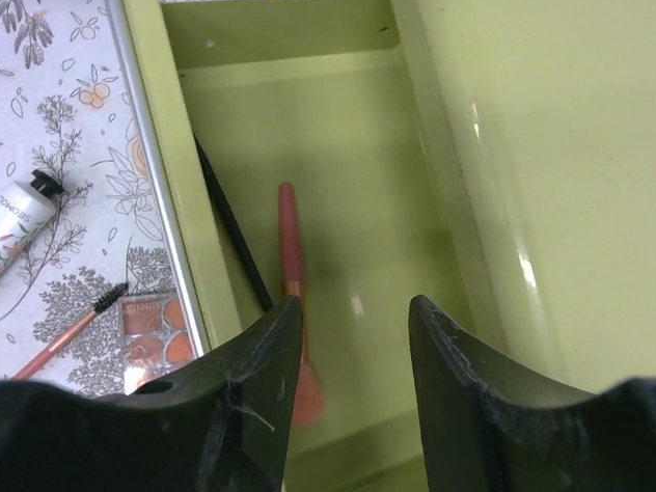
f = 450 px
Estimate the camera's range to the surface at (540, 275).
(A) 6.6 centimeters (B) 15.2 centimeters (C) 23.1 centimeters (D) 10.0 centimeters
(B) 15.2 centimeters
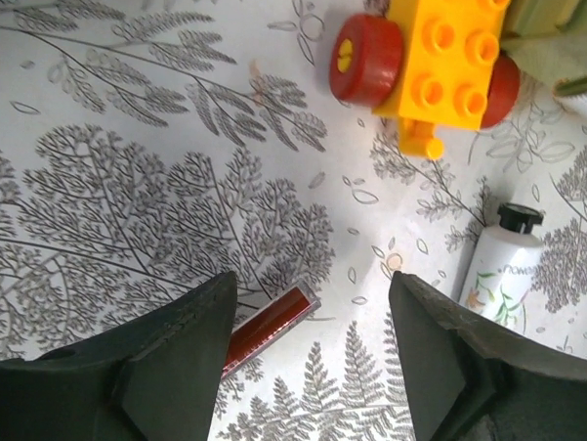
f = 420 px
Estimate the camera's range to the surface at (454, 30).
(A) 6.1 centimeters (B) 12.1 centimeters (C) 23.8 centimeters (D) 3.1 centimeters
(B) 12.1 centimeters
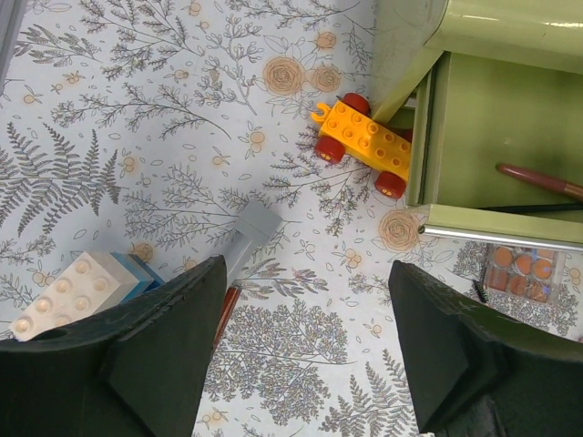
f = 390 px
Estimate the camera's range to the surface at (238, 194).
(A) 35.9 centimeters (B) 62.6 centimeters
(A) 35.9 centimeters
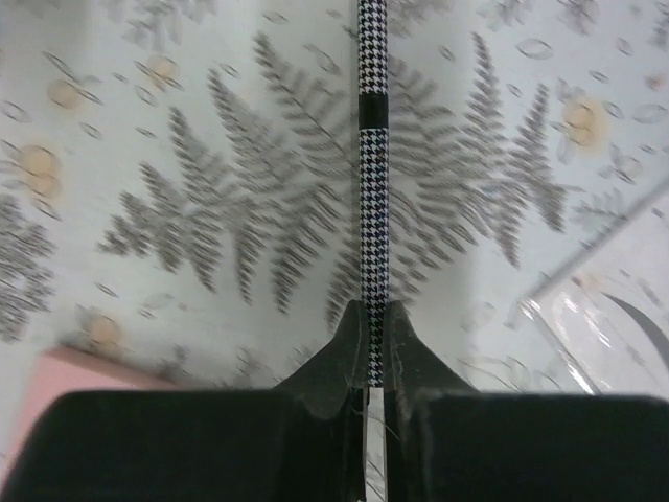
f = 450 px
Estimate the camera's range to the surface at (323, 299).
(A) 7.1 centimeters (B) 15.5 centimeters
(B) 15.5 centimeters
